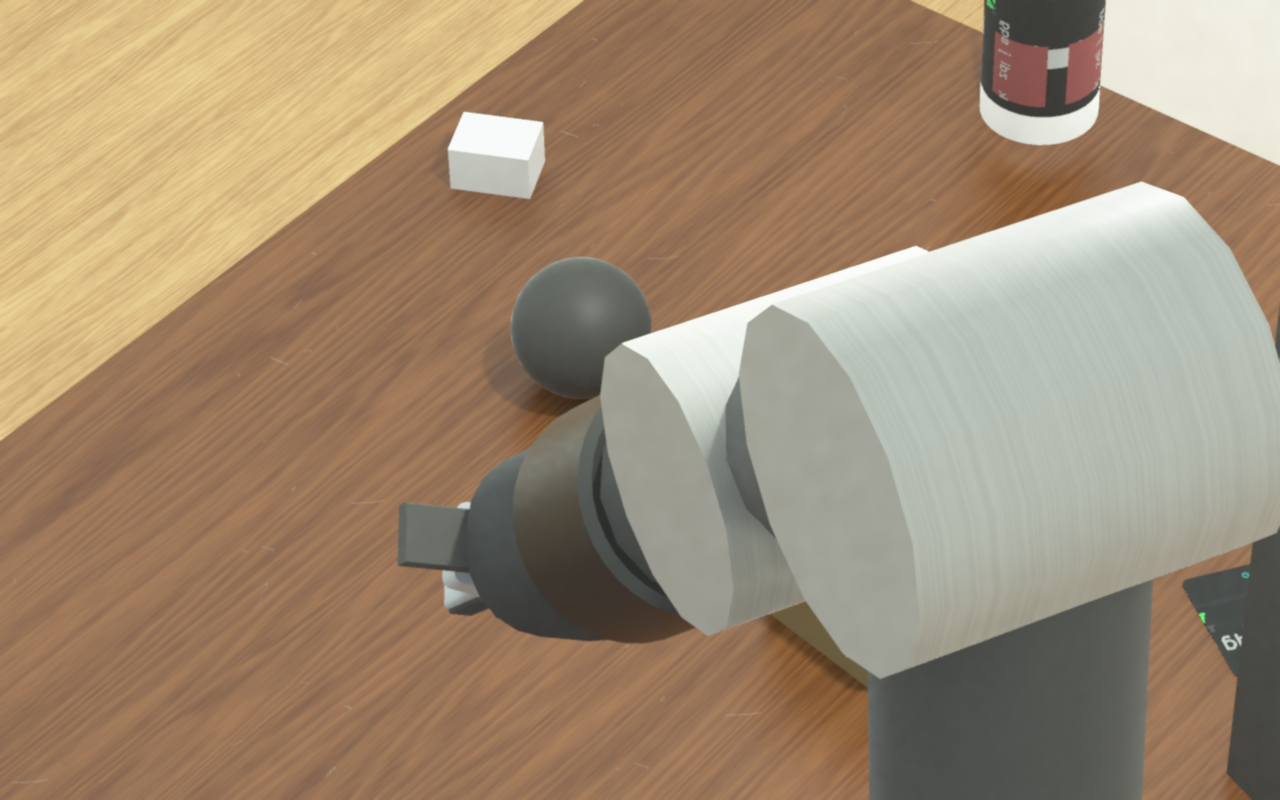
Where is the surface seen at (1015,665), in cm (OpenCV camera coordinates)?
(8.0, 5.6, 85.4)

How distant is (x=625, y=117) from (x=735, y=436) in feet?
2.450

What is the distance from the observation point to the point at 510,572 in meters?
1.193

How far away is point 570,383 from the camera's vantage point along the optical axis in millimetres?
1596

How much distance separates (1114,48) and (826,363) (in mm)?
1470

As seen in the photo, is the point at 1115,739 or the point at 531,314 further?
the point at 531,314

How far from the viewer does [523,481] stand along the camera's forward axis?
117.5 cm

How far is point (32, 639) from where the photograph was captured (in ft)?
5.022

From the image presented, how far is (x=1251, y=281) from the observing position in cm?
166.9

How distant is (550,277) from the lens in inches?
62.87

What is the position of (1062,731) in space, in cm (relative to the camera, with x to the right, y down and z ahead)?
(9.1, 7.1, 86.9)

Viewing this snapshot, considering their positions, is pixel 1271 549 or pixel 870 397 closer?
pixel 870 397

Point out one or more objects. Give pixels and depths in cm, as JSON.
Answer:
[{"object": "ball", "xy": [576, 323], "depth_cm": 158.5}]

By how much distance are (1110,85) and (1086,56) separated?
0.566 metres

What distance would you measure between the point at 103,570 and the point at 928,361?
79.6cm

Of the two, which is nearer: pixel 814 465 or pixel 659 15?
pixel 814 465

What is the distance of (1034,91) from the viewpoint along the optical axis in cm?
171.9

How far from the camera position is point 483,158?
1.710 meters
